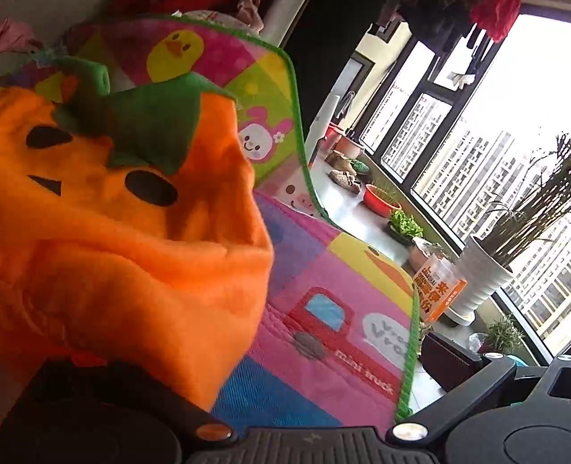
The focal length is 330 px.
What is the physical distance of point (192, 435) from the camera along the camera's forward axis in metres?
0.054

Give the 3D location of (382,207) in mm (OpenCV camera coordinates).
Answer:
(730, -188, 2437)

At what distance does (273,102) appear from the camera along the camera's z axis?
61.4cm

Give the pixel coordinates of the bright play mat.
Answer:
(342, 311)

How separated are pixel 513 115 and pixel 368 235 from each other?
4.783 ft

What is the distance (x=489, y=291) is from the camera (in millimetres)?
1398

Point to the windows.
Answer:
(476, 142)

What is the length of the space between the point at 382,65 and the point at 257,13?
3.022 metres

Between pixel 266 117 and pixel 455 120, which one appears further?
pixel 455 120

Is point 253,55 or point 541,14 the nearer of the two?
point 253,55

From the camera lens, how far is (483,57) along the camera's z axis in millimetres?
2149

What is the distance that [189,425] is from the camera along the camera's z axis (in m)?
0.058

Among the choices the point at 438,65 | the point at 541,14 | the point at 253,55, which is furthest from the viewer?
the point at 438,65

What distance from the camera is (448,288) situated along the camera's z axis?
1393mm

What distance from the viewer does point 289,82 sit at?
607 millimetres

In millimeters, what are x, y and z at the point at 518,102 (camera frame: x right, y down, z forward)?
(1687, -1007, 1892)

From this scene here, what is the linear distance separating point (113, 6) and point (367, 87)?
10.394ft

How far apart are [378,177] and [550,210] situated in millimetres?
1863

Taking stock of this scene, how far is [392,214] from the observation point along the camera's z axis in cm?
233.7
